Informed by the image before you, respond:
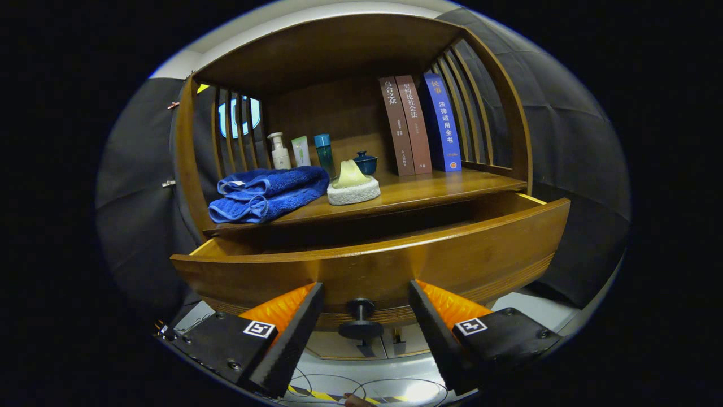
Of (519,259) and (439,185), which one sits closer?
(519,259)

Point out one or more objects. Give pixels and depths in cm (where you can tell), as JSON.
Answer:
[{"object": "little lidded jar", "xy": [366, 162], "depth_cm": 40.6}, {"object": "drawer", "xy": [373, 265], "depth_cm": 12.7}, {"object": "countertop", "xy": [429, 189], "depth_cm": 24.2}, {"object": "folded blue towel", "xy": [265, 193]}, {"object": "dark round knob", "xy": [360, 323]}]

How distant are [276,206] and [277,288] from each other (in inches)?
4.94

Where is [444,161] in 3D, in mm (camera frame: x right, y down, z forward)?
(165, -118, 351)

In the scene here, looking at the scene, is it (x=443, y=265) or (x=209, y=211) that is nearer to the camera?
(x=443, y=265)

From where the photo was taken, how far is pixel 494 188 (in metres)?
0.20

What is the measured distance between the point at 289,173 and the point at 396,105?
263 millimetres

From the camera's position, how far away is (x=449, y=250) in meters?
0.12

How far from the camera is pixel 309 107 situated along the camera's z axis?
46.2cm

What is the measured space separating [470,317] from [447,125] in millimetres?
382

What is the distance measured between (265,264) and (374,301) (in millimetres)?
95

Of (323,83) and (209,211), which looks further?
(323,83)

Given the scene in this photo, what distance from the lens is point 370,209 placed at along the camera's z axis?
0.21 meters

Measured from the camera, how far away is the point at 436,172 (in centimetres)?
36.1

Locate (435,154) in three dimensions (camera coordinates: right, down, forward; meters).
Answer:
(0.158, -0.145, 0.377)

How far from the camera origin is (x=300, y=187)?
28.9cm

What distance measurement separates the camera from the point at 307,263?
0.13 m

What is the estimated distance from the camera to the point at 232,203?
0.23 m
